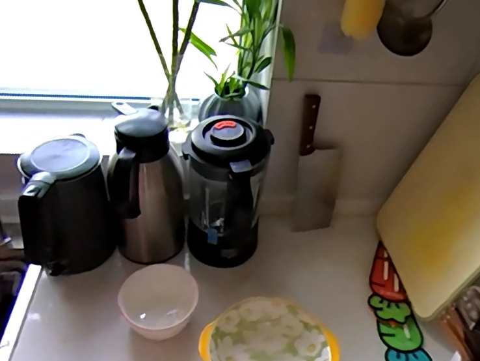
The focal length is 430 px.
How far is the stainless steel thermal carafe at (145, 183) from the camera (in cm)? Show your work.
Edge pixels: (141, 108), (149, 264)
True size ≈ 29.4 cm
Size in pixels = √((149 - 141)² + (264 - 108)²) = 156 px
Depth = focal length · true size / size in pixels = 430 · 29.4 / 156 = 81.0 cm
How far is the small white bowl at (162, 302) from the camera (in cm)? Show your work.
Edge pixels: (117, 299), (198, 299)
True size ≈ 14.1 cm
Size in pixels = 198 - 117 = 81 px
Depth = focal length · true size / size in pixels = 430 · 14.1 / 81 = 74.9 cm
